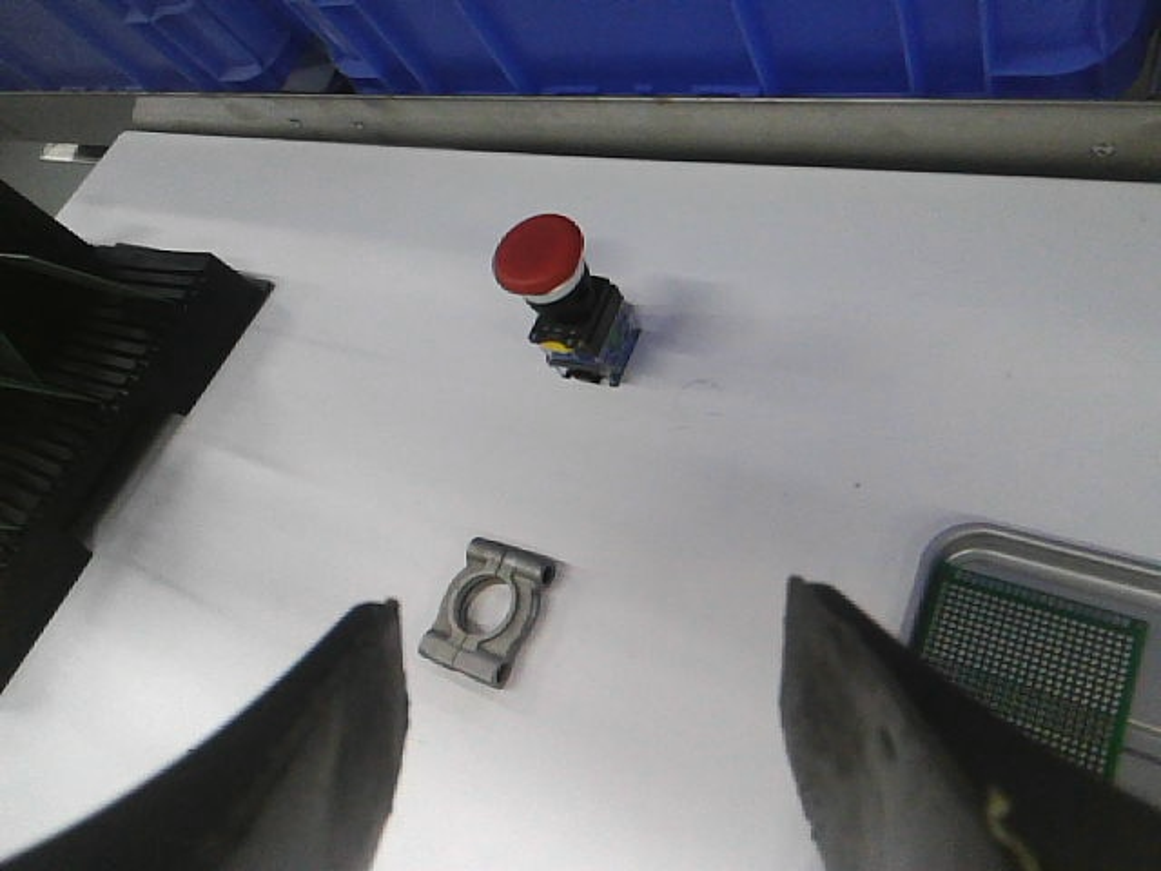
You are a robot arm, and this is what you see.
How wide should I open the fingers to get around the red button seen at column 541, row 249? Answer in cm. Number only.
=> 3.7
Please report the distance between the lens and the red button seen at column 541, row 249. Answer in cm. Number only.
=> 34.7
